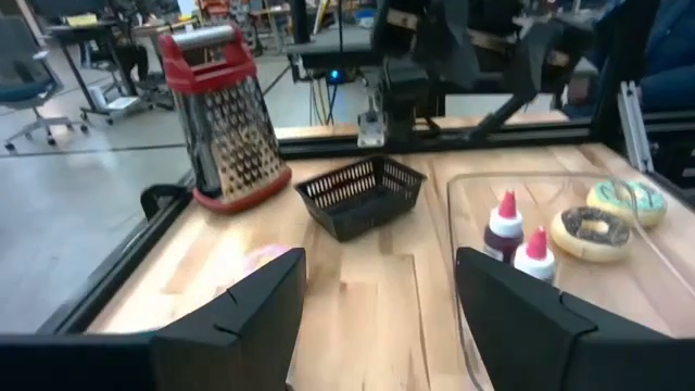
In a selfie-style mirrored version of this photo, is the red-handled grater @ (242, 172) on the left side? no
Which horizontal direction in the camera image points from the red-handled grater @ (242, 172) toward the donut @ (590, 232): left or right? right
